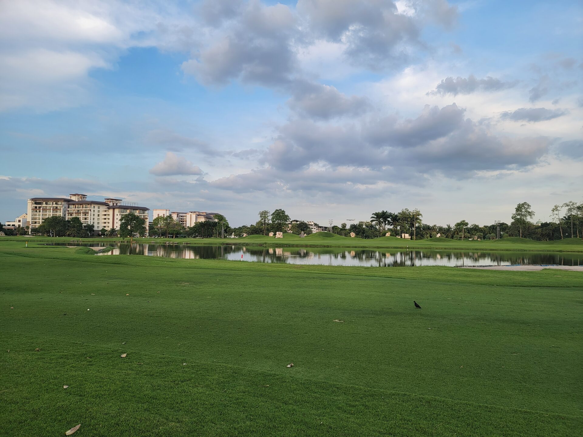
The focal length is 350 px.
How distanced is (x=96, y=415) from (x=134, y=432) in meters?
0.54

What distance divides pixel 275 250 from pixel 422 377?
54526mm

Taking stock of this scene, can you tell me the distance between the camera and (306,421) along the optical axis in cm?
356

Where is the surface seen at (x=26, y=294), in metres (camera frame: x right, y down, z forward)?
(-7.63, 2.20, 9.99)

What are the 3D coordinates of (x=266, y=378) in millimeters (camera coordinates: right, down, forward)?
(-329, 2085, 4504)

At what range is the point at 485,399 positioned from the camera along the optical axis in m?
4.10

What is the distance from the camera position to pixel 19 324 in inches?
268

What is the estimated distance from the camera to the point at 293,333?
657 centimetres

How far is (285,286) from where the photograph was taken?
12.8 meters

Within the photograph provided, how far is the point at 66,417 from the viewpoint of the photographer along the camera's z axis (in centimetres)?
356

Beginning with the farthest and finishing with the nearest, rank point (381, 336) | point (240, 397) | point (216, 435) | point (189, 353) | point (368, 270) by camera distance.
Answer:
point (368, 270) > point (381, 336) > point (189, 353) > point (240, 397) > point (216, 435)

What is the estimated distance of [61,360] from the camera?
16.3 ft

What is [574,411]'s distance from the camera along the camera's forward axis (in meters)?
3.86

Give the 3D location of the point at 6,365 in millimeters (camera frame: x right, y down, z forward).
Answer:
(-3889, 2008, 4730)

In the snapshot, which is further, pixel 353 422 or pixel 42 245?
pixel 42 245

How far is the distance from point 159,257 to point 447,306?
2538 cm

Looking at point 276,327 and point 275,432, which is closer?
point 275,432

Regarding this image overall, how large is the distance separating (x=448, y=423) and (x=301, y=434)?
1.54 metres

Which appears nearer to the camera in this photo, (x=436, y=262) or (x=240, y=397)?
(x=240, y=397)

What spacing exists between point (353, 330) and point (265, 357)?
2.27 meters

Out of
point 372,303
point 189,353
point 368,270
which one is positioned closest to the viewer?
point 189,353

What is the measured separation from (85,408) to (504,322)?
8.08 meters

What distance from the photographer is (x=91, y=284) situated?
1218 cm
